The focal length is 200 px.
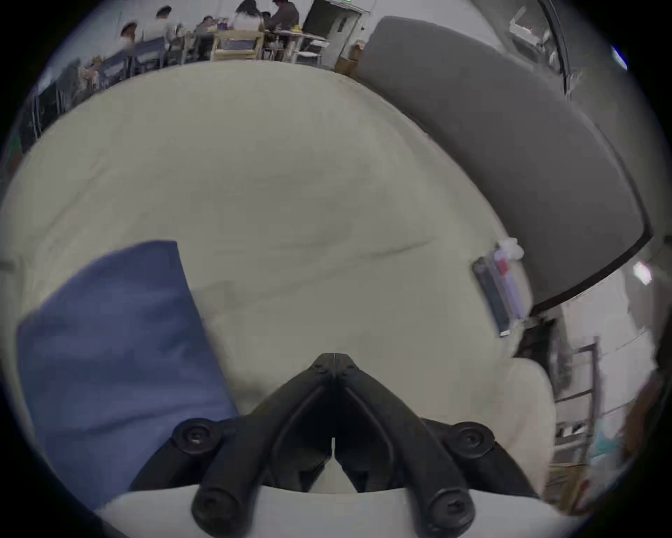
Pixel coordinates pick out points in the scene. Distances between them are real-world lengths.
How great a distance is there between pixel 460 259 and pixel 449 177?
296 mm

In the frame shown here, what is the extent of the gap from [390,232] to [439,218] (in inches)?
5.40

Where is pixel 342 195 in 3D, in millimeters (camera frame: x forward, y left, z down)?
(231, -8, -91)

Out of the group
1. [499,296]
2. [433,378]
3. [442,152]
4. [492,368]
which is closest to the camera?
[433,378]

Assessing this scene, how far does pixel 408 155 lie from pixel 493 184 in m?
0.368

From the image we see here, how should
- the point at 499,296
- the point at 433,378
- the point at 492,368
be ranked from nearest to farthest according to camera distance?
the point at 433,378 < the point at 492,368 < the point at 499,296

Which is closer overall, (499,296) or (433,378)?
(433,378)

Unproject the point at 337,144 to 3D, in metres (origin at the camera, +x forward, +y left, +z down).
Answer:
(0.286, -0.002, -0.207)

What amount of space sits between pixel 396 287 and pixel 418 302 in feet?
0.111

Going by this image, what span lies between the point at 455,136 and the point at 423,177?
41.6 centimetres

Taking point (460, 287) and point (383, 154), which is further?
point (383, 154)

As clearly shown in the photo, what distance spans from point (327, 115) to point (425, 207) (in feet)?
0.916

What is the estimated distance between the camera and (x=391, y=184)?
0.948ft

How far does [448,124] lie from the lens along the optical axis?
0.525 metres

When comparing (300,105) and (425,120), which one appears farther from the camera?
(425,120)

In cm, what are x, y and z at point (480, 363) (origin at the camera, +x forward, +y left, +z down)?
(21.7, -20.8, 13.5)

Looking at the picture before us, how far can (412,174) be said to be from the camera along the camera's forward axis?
339 mm

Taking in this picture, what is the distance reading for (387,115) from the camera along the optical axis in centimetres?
50.6

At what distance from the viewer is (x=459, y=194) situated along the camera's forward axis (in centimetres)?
40.3

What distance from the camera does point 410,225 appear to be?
0.259 meters

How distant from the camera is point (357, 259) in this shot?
19.8 centimetres

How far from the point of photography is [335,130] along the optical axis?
1.020ft

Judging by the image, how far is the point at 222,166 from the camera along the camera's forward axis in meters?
0.189
